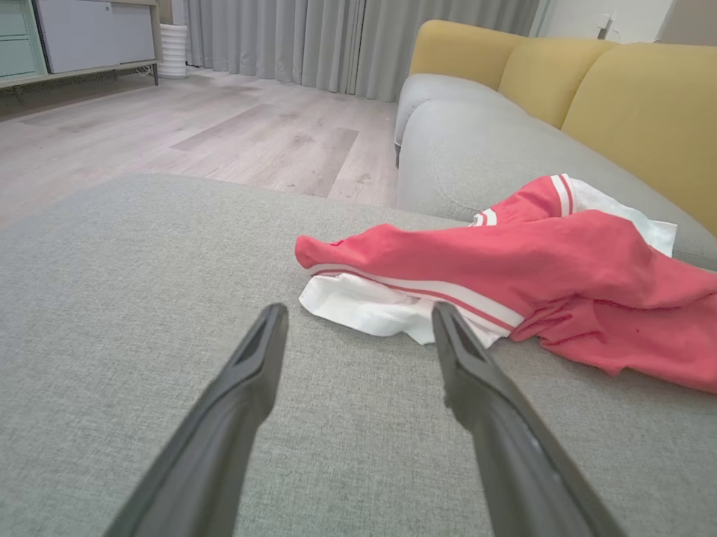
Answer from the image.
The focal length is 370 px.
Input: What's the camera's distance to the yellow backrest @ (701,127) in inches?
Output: About 31.4 inches
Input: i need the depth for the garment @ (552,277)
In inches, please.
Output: About 8.7 inches
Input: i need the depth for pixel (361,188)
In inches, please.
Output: About 58.8 inches
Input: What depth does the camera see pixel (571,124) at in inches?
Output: About 55.2 inches
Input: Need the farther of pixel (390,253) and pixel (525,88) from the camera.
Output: Pixel (525,88)
